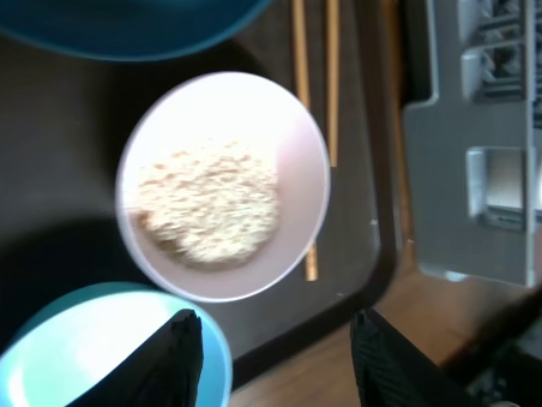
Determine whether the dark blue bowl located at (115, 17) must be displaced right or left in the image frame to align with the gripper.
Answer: Right
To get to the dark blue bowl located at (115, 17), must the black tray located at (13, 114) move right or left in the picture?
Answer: Right
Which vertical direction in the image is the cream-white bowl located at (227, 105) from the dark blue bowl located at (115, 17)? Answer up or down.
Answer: Down
